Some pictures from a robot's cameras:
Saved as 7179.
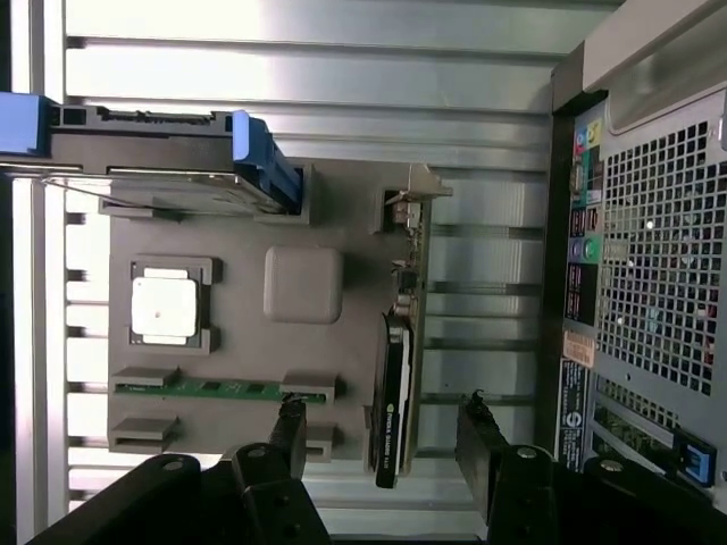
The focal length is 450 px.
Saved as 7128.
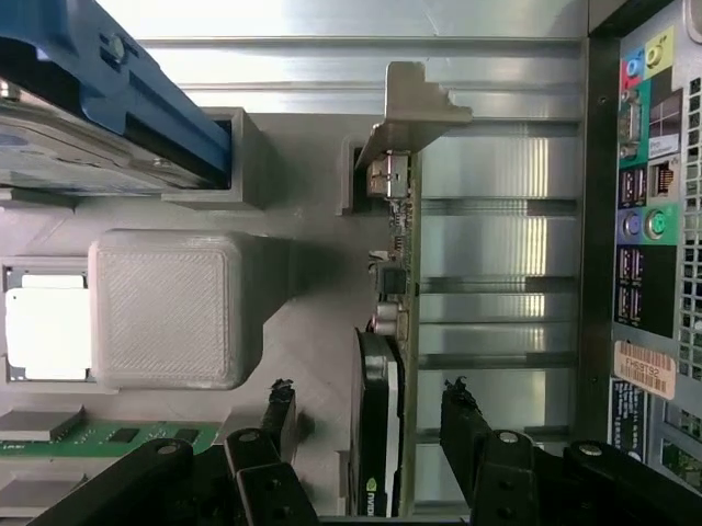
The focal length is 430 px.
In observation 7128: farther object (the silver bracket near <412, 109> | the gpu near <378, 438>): The gpu
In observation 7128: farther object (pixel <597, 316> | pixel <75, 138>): Pixel <597, 316>
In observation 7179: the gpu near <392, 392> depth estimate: 0.235 m
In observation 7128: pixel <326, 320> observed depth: 0.216 m
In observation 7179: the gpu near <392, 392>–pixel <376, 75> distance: 0.211 m
